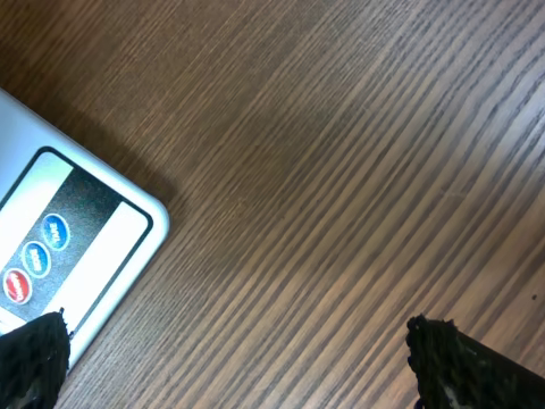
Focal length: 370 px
**How far must the arm move sideways so the gripper is aligned with the scale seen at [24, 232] (centimeters)? Count right as positive.**
-9.2

**how far forward must the claw go to be level with the scale
(Unit: centimeters)**
6.0

